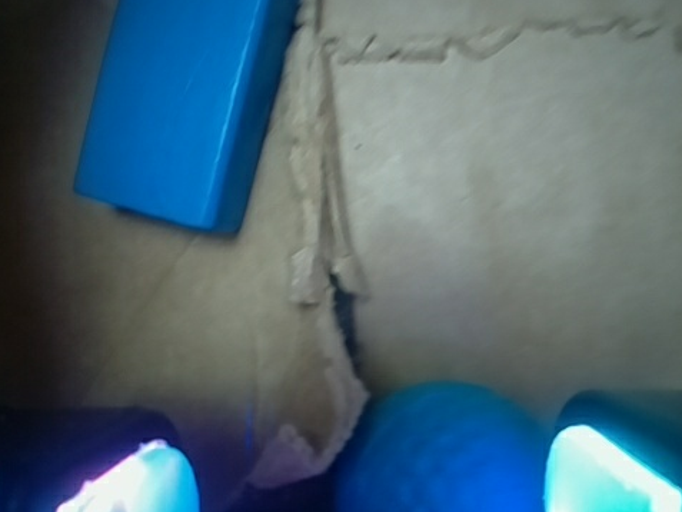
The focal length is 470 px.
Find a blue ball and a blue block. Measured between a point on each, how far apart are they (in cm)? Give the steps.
Blue ball: pixel (439, 472), depth ~ 7.1 cm
Blue block: pixel (202, 30), depth ~ 8.3 cm
Difference across the image ~ 8.4 cm
Depth difference = 8.3 - 7.1 = 1.2 cm
Straight-line distance = sqrt(difference across the image**2 + depth difference**2) = sqrt(8.4**2 + 1.2**2) = 8.5 cm
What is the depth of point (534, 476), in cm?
7.2
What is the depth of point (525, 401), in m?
0.101
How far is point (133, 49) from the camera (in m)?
0.084
